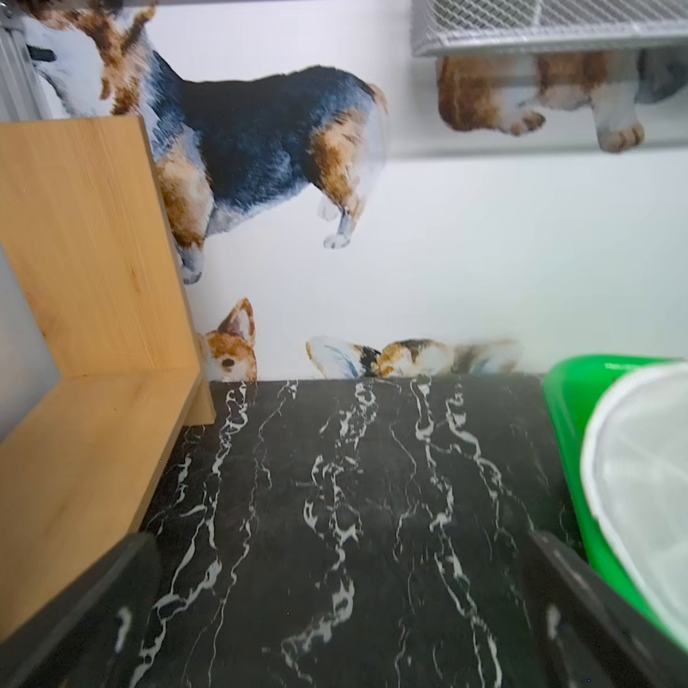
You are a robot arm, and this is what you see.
Input: How far does the hand need to go straight ahead to be even with the green tray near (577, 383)?
Output: 230 millimeters
Input: Left or right of the gripper: the green tray?
Output: right
